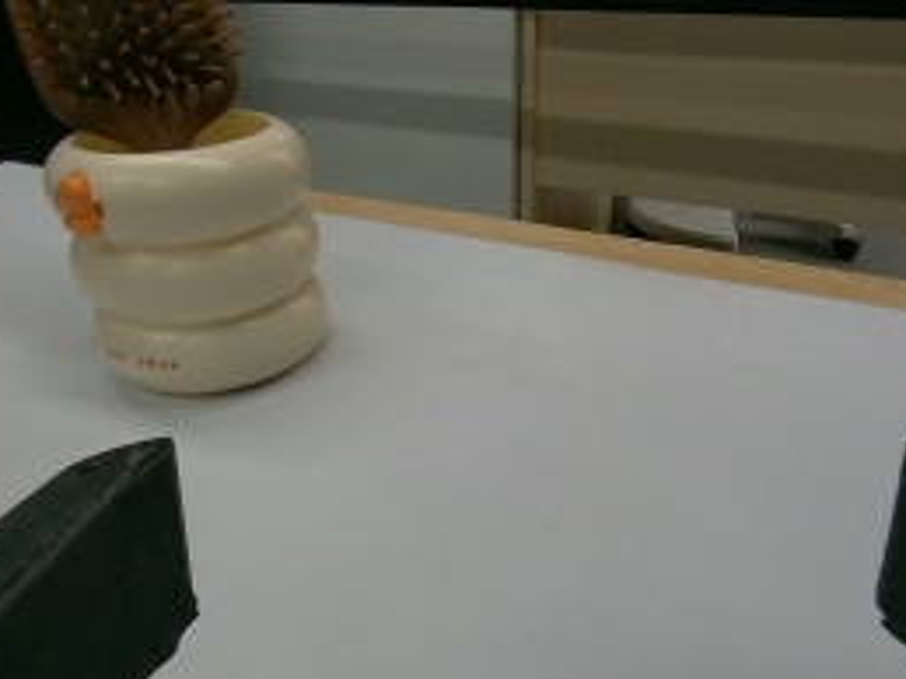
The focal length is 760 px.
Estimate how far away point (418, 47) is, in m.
1.49
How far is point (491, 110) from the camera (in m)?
1.48
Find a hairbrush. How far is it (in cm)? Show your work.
Position in the image: (134, 68)
Edges: (33, 75), (236, 75)
Apparent size = 236 - 33 = 203 px
Physical size: about 7.6 cm
Distance from the camera = focal length * physical size / apparent size = 760 * 7.6 / 203 = 28.5 cm
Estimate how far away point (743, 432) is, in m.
0.29
